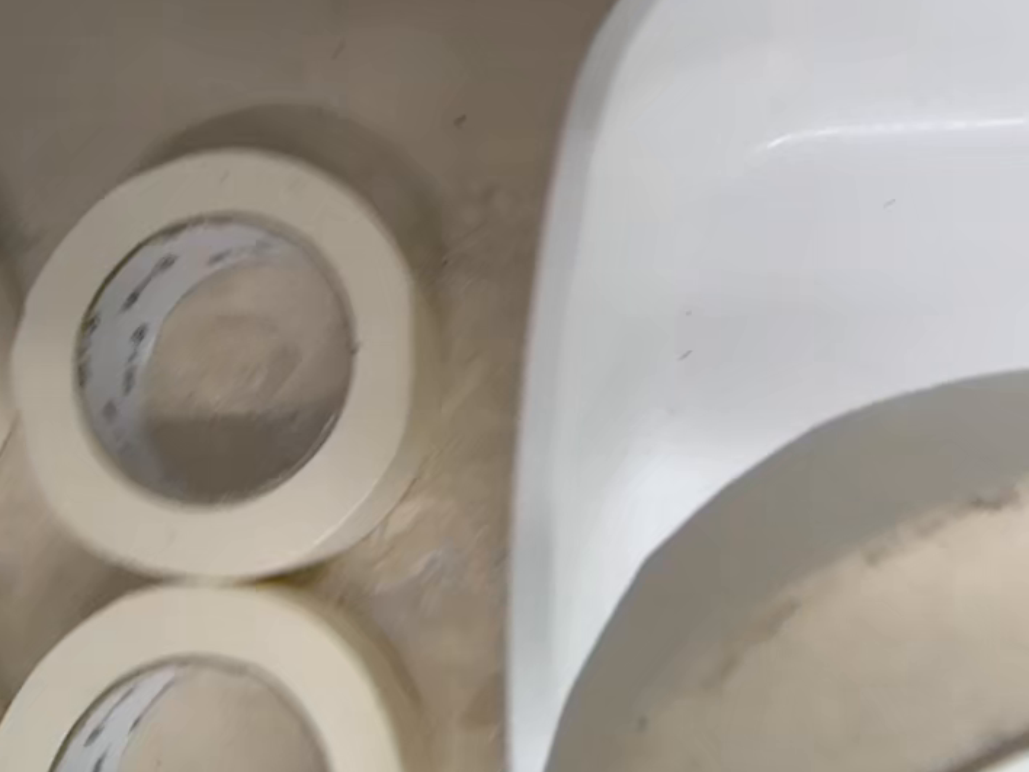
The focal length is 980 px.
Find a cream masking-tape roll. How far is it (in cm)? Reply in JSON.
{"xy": [224, 211], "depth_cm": 28.2}
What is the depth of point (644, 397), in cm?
29.8
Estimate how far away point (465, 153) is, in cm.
32.1
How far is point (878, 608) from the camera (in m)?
0.063
